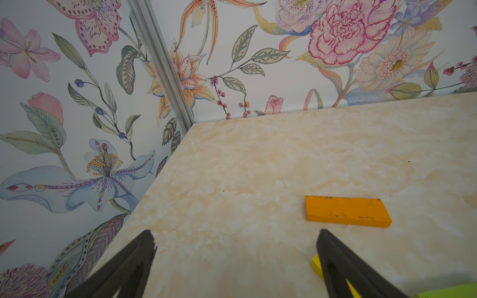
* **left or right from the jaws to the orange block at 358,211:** Right
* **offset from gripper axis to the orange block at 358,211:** 14.6cm to the right, 6.8cm down
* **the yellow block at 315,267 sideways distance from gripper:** 8.0cm to the right
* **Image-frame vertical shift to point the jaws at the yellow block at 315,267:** Down
